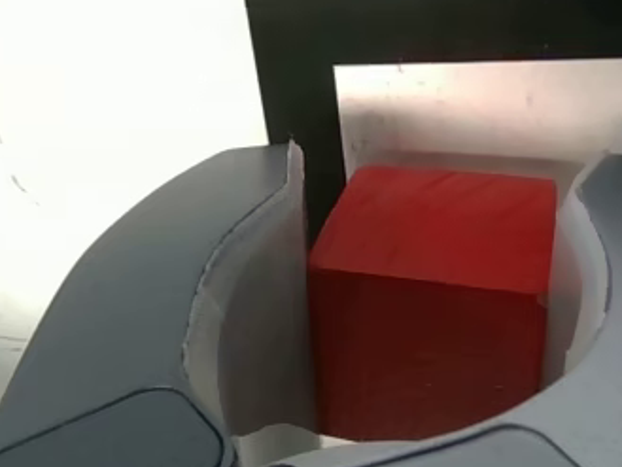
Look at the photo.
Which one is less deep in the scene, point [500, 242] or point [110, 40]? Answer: point [500, 242]
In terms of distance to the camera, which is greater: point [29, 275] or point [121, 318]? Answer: point [29, 275]
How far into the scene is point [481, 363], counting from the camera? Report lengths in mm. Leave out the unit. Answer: 125
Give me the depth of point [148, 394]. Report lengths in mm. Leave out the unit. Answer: 77
